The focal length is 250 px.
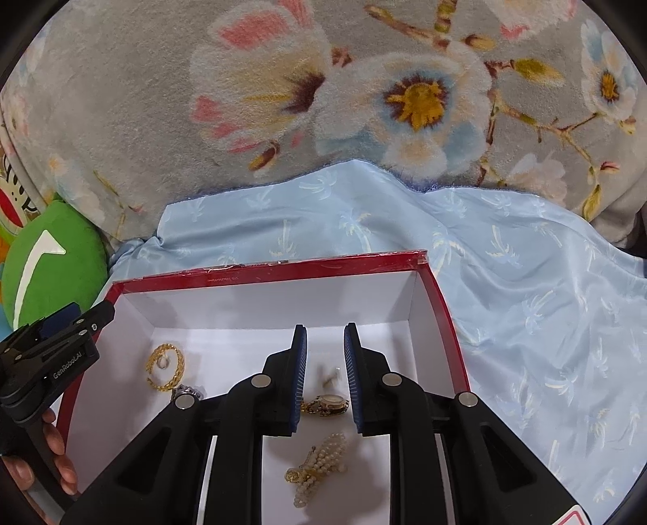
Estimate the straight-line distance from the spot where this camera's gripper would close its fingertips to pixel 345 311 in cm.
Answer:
9.3

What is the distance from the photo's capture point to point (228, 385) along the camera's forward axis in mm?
211

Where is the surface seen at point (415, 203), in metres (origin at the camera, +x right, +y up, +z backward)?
(0.097, 0.072, -0.250)

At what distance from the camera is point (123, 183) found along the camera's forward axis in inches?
11.45

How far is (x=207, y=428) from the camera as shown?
0.205 feet

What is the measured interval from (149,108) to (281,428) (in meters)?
0.351

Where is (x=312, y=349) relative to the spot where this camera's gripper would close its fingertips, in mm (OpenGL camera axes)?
(-13, -37, -98)

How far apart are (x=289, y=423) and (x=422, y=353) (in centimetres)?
14.5

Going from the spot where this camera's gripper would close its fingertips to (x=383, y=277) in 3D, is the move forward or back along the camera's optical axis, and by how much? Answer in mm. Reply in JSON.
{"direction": "forward", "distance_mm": 58}

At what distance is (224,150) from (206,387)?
0.912 ft

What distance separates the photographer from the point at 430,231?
0.226m

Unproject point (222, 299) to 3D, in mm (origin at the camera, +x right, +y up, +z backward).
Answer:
(-95, -26, -217)

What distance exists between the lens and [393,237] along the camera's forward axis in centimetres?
24.5

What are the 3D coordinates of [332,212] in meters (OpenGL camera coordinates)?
(0.008, 0.067, -0.279)

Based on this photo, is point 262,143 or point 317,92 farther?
point 262,143

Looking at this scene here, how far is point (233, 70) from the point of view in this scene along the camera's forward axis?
18.4 centimetres

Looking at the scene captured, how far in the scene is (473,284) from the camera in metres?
0.208

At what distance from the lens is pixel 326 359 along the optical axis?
0.219m

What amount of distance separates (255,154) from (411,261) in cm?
23.2

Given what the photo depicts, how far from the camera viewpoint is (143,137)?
238mm

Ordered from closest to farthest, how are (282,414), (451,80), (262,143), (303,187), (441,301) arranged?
(282,414), (441,301), (451,80), (262,143), (303,187)

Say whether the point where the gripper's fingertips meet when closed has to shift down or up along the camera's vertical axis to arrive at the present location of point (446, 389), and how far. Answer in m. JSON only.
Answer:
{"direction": "down", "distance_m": 0.034}

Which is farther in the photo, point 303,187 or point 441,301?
point 303,187

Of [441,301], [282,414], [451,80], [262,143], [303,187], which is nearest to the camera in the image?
[282,414]

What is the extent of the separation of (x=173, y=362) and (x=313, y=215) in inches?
9.23

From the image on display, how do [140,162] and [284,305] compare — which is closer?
[284,305]

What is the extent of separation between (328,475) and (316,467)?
1.5 cm
